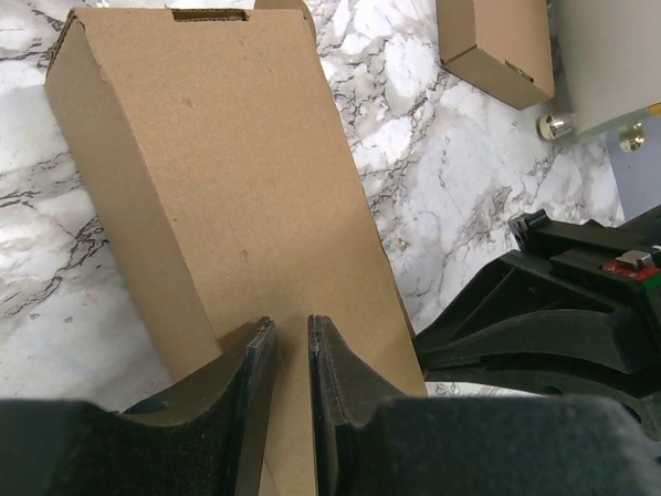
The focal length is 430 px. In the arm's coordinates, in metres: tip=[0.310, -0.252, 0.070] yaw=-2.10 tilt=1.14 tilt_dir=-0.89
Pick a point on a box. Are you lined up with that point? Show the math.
Box: at (198, 116)
Where the gripper would land if lowered straight down: (279, 325)
Gap right in the picture ≈ -0.034 m
Gap up in the picture ≈ 0.067 m
Picture right, in the arm's axes = (cos(yaw), sin(yaw)) = (cos(-2.10), sin(-2.10)) = (-0.505, -0.863)
Picture up, in the arm's axes = (-sin(yaw), cos(yaw)) = (0.863, -0.505)
Move = gap right · picture right + gap up · picture up = -0.034 · (-0.505, -0.863) + 0.067 · (0.863, -0.505) = (0.075, -0.004) m
New position = tip + move = (0.310, -0.252) + (0.075, -0.004) = (0.385, -0.256) m
Distance to move = √(0.075² + (-0.004)²) = 0.075 m
Lined up (within 0.02 m)? 0.075 ≥ 0.02, so no
